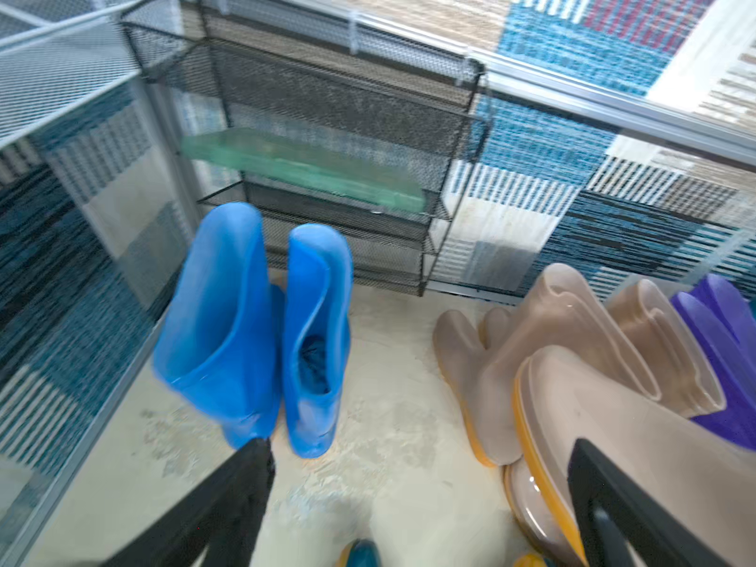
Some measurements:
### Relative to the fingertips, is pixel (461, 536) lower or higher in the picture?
lower

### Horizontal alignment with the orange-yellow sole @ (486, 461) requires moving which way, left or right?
right

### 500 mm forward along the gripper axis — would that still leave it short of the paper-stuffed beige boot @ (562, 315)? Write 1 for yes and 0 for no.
0

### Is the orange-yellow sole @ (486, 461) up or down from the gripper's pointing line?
down

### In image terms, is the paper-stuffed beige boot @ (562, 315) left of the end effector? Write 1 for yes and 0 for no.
0

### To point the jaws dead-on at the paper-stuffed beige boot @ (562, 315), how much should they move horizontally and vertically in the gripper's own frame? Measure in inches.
right by 5.9 in, down by 4.0 in

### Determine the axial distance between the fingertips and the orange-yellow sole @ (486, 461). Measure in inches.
roughly 9.2 in

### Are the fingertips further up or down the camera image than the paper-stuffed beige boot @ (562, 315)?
down

